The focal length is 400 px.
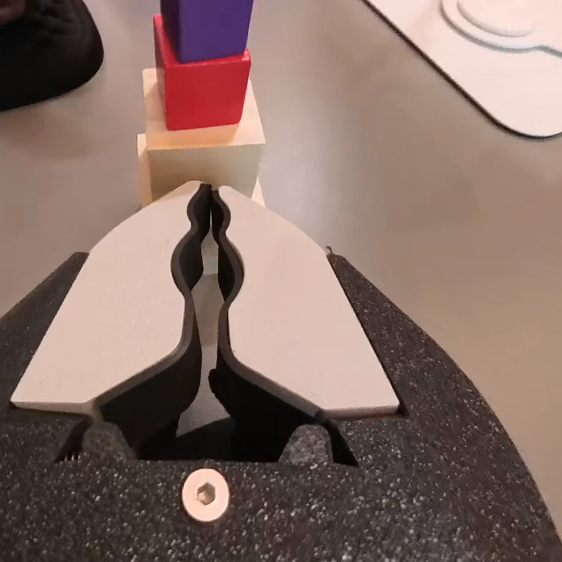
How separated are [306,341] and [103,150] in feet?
0.635

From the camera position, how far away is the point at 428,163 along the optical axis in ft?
0.855

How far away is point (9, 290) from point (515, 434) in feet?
0.769

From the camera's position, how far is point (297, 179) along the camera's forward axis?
234 mm

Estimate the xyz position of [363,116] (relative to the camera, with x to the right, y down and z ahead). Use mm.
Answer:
(54, -111, 266)

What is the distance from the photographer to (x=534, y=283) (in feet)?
0.785

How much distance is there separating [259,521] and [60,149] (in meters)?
0.225

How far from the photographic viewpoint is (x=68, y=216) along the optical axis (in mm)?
194

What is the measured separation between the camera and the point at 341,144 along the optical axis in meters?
0.253

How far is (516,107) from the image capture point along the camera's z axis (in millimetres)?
293

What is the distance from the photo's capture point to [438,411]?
0.072m

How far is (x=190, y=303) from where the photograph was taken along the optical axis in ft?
0.267

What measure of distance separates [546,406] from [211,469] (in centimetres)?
20.2

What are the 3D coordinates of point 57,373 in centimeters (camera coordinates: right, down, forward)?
(-3.8, 1.5, 6.5)

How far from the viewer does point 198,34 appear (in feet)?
0.303

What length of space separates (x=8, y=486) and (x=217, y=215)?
8.0cm

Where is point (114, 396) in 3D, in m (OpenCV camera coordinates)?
(-0.027, 0.018, 0.064)
